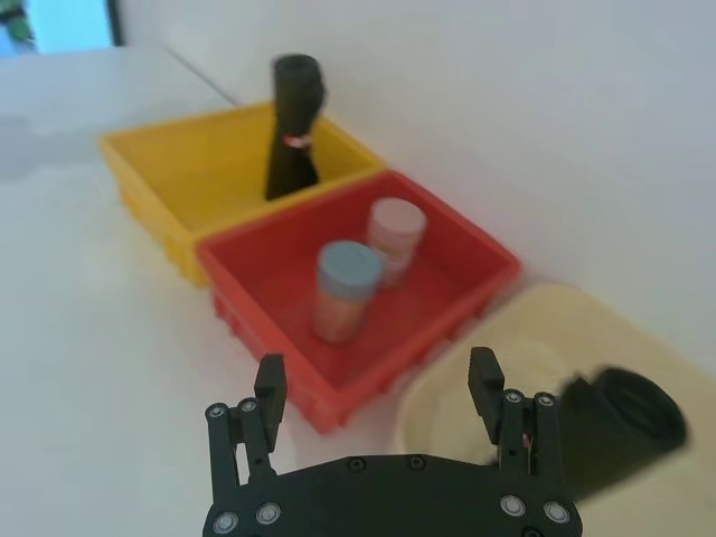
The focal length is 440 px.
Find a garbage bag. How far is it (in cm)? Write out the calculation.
Location: (627, 431)
Edges: (594, 374), (636, 470)
Apparent span = sqrt((636 - 594)^2 + (470 - 374)^2) = 105 px
Real span: about 4.8 cm
Depth = focal length * real span / apparent span = 440 * 4.8 / 105 = 20.1 cm
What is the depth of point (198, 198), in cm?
48.7
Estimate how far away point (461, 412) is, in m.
0.368
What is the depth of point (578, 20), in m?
0.313
